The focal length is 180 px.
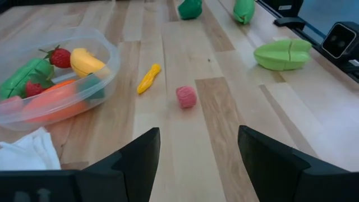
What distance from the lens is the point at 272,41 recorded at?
36.2cm

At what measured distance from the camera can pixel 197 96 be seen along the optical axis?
0.26m

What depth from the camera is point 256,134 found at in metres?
0.09

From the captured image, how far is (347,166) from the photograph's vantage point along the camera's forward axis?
7.30 inches

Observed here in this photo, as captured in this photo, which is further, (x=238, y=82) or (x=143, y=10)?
(x=143, y=10)

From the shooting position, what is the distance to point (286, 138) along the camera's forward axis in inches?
8.23

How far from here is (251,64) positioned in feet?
1.01

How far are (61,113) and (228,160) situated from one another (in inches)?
7.78

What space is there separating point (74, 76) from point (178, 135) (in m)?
0.20

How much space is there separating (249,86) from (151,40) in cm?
22.3

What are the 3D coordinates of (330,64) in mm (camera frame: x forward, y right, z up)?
(304, 253, 65)

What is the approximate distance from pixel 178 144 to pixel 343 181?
172mm

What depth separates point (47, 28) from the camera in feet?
1.44

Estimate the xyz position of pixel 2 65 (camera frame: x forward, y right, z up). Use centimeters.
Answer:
(28.4, -28.1, 5.9)

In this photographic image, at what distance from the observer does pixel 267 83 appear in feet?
0.90

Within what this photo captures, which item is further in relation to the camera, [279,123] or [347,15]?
[347,15]

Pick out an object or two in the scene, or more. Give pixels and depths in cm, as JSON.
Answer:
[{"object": "orange carrot", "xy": [53, 98], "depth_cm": 19.8}, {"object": "banana", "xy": [87, 61], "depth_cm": 26.0}]

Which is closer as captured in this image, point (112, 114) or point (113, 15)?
point (112, 114)
